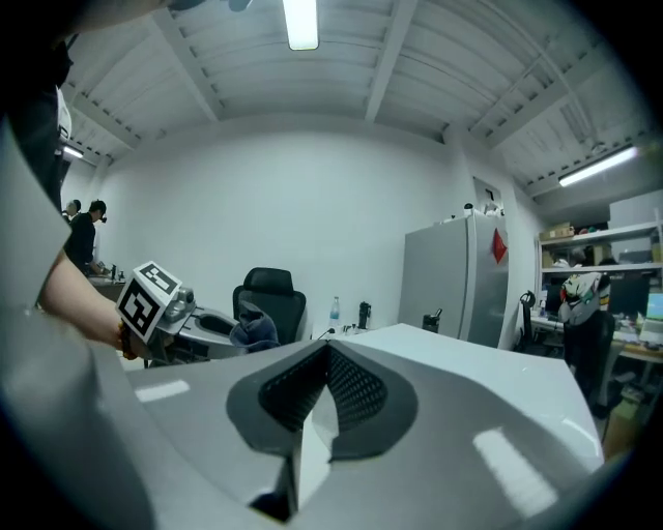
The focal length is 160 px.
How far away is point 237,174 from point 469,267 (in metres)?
1.780

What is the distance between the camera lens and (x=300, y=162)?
1.196m

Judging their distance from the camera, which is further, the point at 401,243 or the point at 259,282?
the point at 401,243

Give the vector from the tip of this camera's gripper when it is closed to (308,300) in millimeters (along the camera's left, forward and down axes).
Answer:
(160, 1042, 227)

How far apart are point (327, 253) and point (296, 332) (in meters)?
0.660

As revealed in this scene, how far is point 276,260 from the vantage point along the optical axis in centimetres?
114.8

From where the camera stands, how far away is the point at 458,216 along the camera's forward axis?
121.7 centimetres

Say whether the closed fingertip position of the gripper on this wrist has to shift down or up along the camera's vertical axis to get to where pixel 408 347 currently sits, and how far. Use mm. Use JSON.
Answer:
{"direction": "down", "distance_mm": 129}

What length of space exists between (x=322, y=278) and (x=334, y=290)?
121mm

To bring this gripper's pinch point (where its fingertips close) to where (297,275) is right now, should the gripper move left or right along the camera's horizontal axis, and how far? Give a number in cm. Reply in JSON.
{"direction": "left", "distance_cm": 23.7}

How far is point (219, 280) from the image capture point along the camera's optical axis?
1113mm

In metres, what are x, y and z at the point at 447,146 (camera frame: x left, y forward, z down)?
(-1.312, 1.268, -1.320)

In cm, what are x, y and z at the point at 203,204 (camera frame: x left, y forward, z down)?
(113.9, 112.9, -53.1)

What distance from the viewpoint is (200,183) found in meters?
1.133

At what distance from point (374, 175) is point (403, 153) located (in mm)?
450

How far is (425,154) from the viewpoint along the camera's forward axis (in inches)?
50.18

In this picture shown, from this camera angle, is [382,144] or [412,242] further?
[382,144]

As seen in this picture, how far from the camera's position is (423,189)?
1.249 meters

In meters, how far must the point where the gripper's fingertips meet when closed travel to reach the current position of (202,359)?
0.189

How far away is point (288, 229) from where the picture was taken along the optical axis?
1165 millimetres

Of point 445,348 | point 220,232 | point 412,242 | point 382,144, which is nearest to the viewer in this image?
point 445,348

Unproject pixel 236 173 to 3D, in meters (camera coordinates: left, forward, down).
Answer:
(0.836, 1.160, -0.806)

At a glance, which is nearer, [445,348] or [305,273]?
[445,348]

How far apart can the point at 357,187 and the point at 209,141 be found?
1656mm

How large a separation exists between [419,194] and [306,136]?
1.172 m

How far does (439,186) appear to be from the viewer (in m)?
1.263

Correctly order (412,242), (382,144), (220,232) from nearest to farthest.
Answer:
(412,242), (220,232), (382,144)
